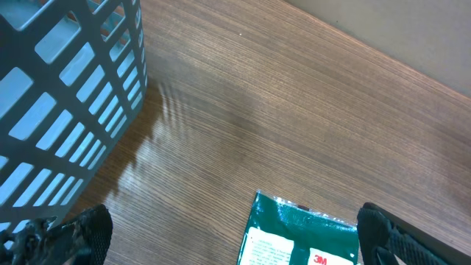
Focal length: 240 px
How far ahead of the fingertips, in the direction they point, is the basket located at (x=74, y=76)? Roughly 75 millimeters.
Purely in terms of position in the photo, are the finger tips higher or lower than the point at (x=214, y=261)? Higher.
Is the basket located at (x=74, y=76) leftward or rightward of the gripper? Left.
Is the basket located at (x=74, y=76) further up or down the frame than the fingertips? Up.
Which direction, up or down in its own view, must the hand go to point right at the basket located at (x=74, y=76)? Up.
